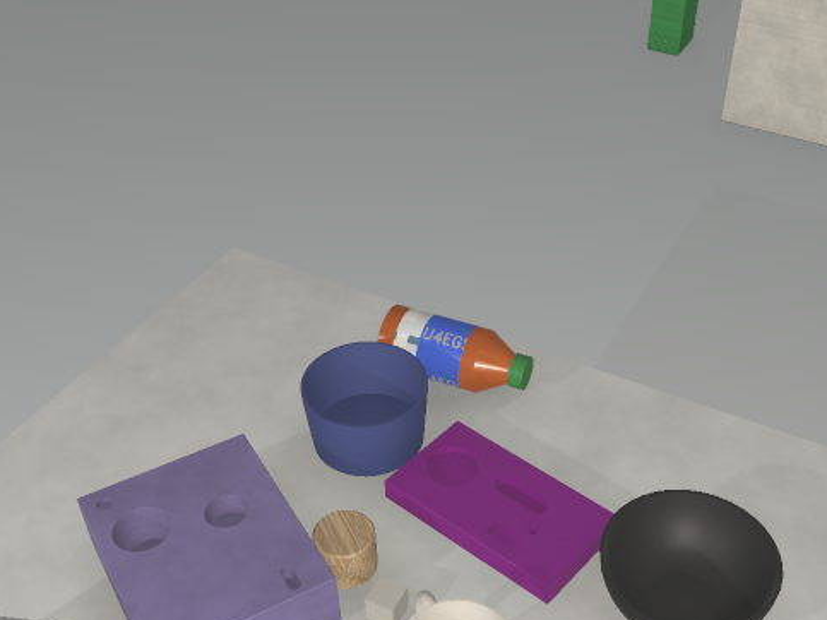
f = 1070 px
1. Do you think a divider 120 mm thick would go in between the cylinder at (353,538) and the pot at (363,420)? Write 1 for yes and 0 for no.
0
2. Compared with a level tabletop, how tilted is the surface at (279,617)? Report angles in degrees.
90
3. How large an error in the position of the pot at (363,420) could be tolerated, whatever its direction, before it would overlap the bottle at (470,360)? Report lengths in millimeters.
19
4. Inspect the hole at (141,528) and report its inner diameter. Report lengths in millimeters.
41
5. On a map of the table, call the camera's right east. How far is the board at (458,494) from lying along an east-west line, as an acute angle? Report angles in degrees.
42
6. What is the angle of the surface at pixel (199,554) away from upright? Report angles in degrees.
90
